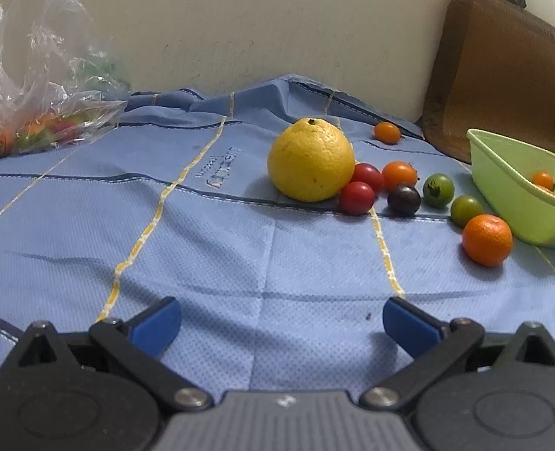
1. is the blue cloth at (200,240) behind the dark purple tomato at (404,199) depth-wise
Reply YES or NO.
NO
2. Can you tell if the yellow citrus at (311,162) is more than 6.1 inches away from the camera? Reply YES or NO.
YES
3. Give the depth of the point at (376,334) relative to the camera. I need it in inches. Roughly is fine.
6
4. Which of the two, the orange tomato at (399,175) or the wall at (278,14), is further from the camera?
wall
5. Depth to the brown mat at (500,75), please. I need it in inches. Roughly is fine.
15
